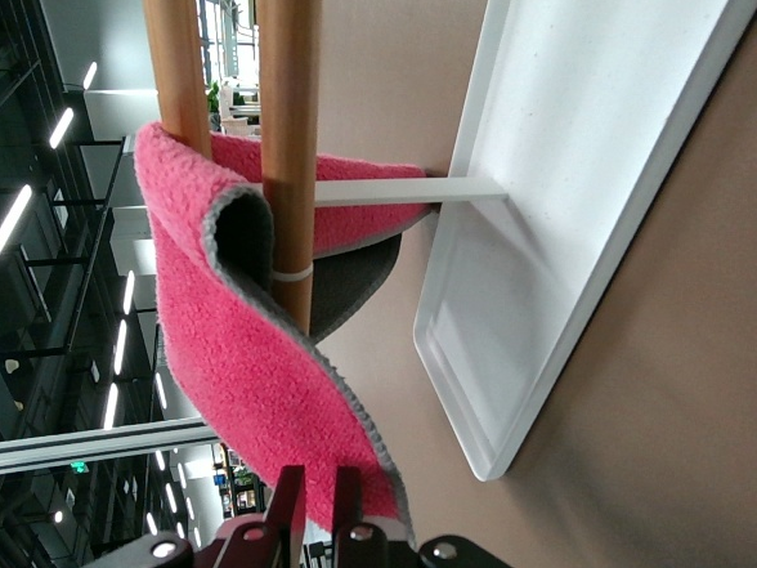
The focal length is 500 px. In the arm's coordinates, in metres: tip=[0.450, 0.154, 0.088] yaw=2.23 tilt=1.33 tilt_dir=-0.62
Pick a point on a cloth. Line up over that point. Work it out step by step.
Cloth: pixel (256, 366)
Spot straight below the gripper: (318, 495)
Offset right in the image ≈ -0.017 m
Offset up in the image ≈ 0.042 m
Image right, in the arm's axes = (cos(yaw), sin(yaw)) = (cos(2.23), sin(2.23)) = (-0.612, 0.790)
Image up, in the arm's axes = (-sin(yaw), cos(yaw)) = (-0.790, -0.612)
Move = offset right · image right + offset up · image up = -0.017 · (-0.612, 0.790) + 0.042 · (-0.790, -0.612) = (-0.023, -0.039) m
New position = tip + move = (0.450, 0.154) + (-0.023, -0.039) = (0.427, 0.115) m
Distance to move = √((-0.023)² + (-0.039)²) = 0.045 m
Lined up before moving (within 0.02 m)? 0.045 ≥ 0.02, so no
